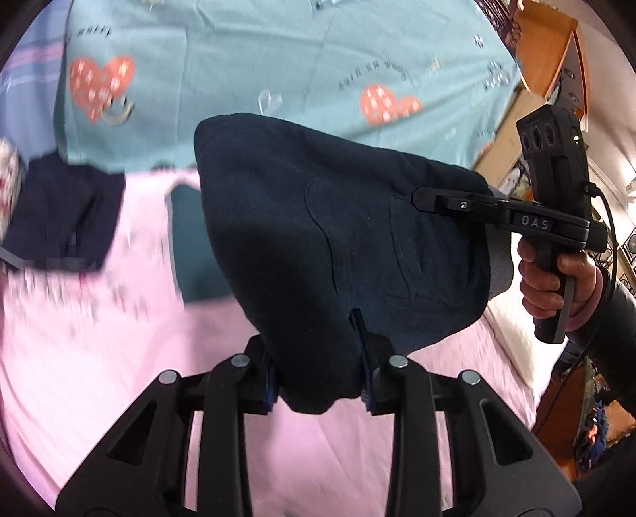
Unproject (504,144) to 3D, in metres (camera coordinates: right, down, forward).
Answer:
(0.808, -0.469, 0.748)

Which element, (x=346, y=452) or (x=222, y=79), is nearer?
(x=346, y=452)

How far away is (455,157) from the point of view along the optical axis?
0.722 meters

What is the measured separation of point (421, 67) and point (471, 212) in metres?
0.508

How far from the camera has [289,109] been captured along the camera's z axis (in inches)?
16.07

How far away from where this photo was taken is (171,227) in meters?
0.307

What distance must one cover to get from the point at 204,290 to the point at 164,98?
0.334 metres

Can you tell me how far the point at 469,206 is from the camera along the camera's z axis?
0.148m

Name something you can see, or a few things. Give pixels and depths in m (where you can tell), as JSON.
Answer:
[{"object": "folded navy garment", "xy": [60, 223]}, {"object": "folded dark navy pants", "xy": [318, 239]}, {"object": "folded dark green garment", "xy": [191, 259], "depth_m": 0.295}, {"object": "grey cuff", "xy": [499, 263]}]

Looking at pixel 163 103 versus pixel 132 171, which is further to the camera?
pixel 132 171

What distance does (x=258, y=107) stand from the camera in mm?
386

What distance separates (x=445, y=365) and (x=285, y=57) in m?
0.640

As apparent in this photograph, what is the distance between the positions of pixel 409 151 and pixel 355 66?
320 mm

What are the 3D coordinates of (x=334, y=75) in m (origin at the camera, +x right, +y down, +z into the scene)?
(0.032, -0.342, 0.380)

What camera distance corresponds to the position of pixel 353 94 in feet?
1.390

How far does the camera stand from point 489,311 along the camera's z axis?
20.80 inches

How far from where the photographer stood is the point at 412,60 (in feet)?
1.297

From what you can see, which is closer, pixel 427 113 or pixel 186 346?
pixel 186 346
